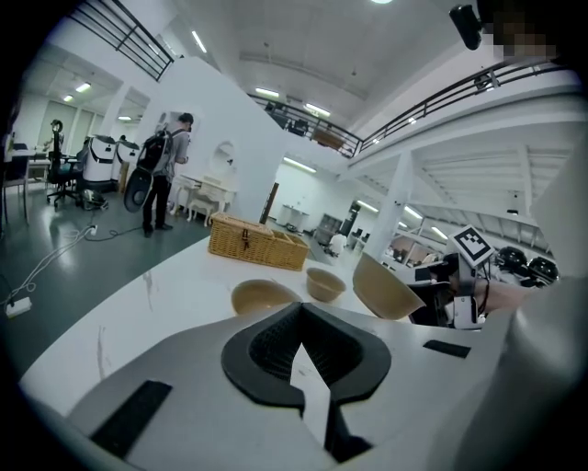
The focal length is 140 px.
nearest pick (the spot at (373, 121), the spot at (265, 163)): The spot at (265, 163)
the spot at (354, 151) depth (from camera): 4.05 meters
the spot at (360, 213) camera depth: 5.62 meters
